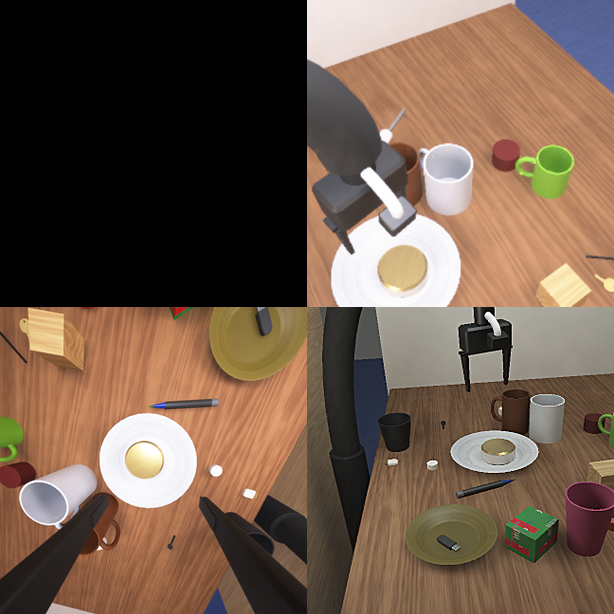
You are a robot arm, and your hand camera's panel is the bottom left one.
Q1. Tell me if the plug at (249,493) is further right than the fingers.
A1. Yep.

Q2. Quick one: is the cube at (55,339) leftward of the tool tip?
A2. Yep.

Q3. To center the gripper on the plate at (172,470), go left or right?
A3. Right.

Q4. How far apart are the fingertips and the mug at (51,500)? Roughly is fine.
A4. 28 centimeters.

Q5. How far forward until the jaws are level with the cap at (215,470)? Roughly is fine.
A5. 17 centimeters.

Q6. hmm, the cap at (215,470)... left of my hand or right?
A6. Right.

